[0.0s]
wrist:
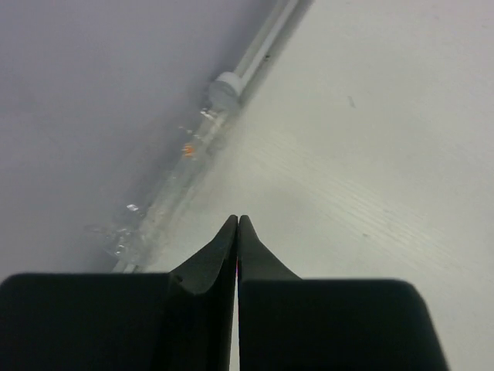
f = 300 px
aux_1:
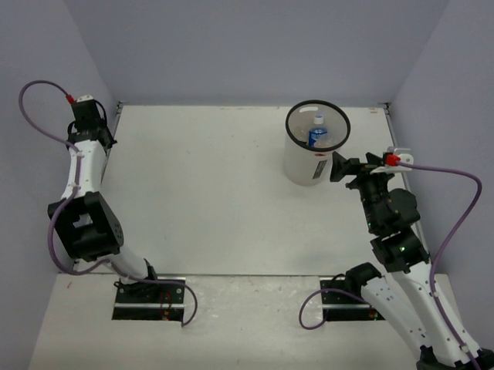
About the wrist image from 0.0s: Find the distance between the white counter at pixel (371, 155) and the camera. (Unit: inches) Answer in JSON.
{"answer_in": 12.3}
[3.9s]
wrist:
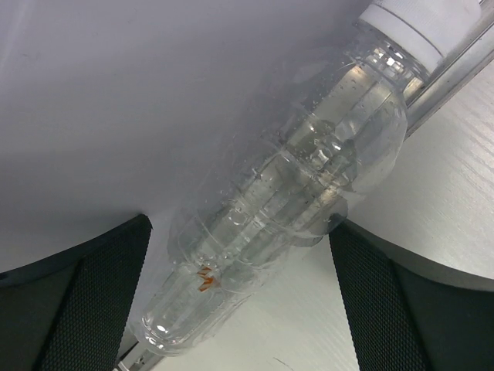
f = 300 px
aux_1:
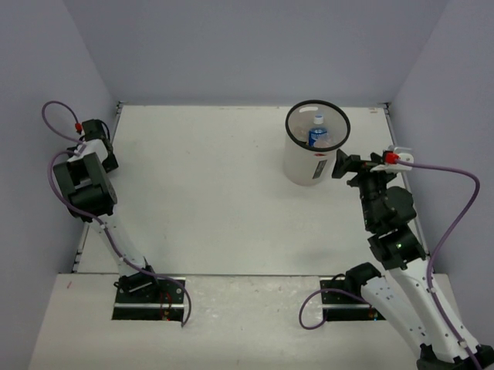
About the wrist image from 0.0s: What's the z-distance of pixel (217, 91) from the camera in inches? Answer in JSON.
{"answer_in": 12.9}
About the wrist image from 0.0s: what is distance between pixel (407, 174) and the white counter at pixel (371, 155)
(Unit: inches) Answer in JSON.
{"answer_in": 1.7}
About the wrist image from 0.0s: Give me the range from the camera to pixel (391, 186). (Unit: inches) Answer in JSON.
{"answer_in": 12.2}
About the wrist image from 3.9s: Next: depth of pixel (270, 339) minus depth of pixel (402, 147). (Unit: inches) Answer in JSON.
{"answer_in": 2.3}
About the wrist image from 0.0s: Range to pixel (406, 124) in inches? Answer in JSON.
{"answer_in": 12.1}
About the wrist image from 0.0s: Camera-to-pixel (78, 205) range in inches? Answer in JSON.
{"answer_in": 11.0}
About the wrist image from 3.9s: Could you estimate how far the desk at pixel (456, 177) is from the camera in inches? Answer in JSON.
{"answer_in": 4.9}
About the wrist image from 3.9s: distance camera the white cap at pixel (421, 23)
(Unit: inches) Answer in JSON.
{"answer_in": 3.7}
